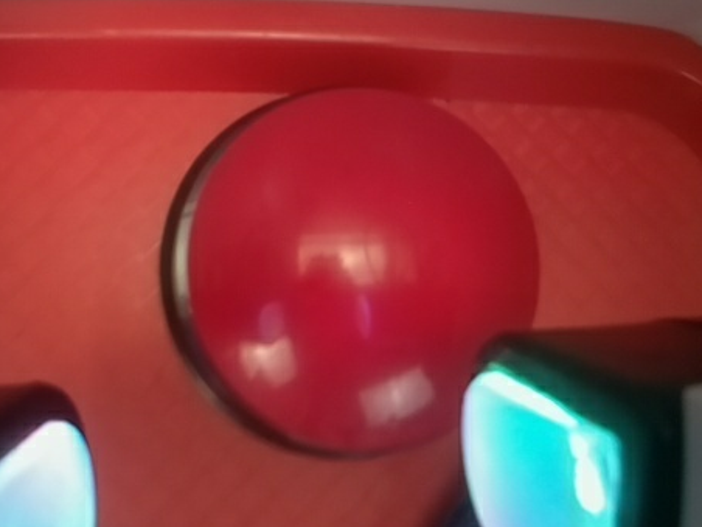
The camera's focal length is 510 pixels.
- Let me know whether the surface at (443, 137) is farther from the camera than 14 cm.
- Nope
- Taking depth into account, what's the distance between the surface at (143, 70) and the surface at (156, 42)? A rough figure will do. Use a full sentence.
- Measured point to point, the surface at (143, 70) and the surface at (156, 42) are 1 cm apart.
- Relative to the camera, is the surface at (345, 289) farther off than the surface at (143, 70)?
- Nope
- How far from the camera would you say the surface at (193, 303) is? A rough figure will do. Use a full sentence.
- The z-distance from the camera to the surface at (193, 303) is 9 cm.
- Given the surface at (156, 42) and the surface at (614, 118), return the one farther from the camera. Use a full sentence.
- Given the surface at (156, 42) and the surface at (614, 118), the farther one from the lens is the surface at (614, 118).
